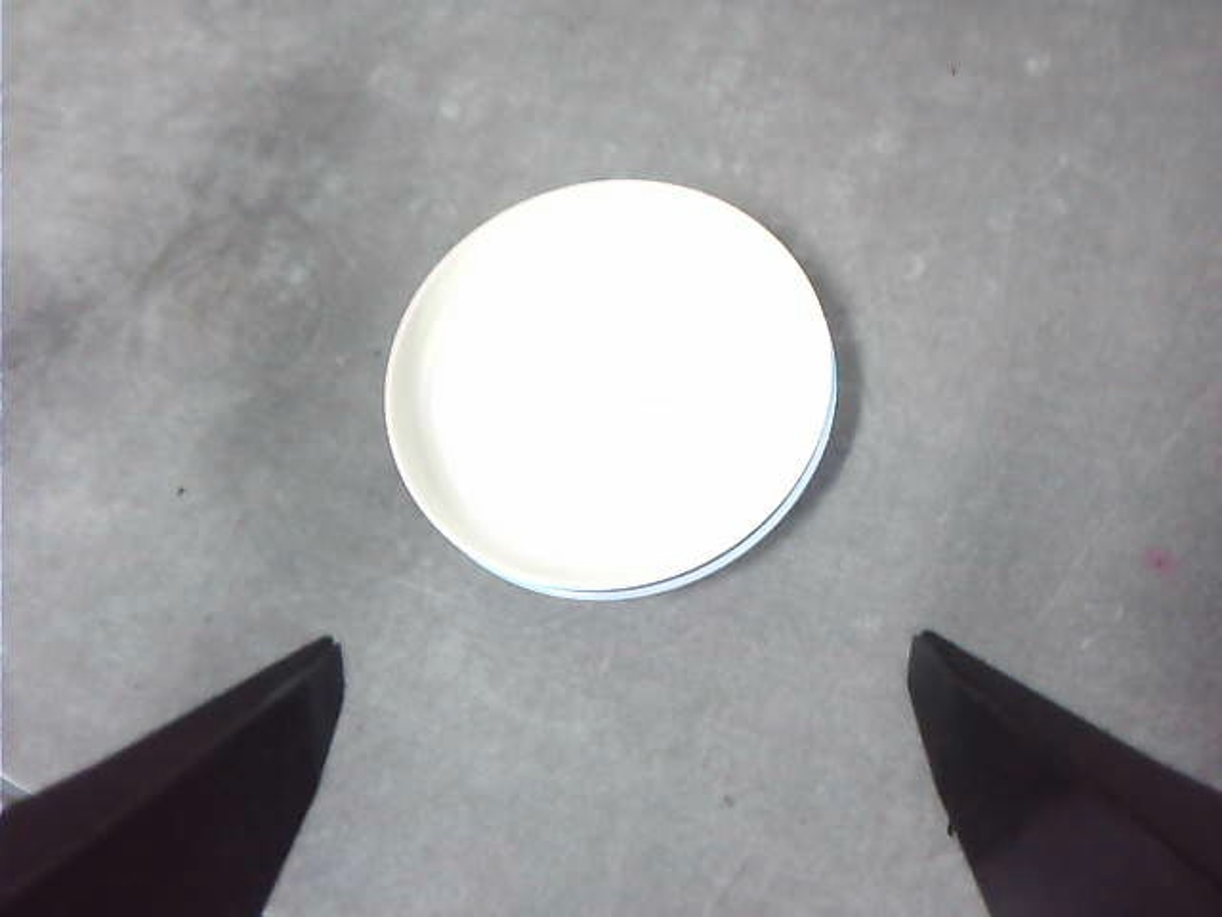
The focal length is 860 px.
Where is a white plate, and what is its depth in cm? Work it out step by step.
Position in the image: (611, 383)
Endpoints: (384, 389), (837, 389)
Apparent span = 837 - 384 = 453 px
True span ~ 21.3 cm
Depth = focal length * true span / apparent span = 860 * 21.3 / 453 = 40.4 cm
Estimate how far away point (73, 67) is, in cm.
62.2
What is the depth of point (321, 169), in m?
0.523
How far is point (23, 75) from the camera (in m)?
0.631
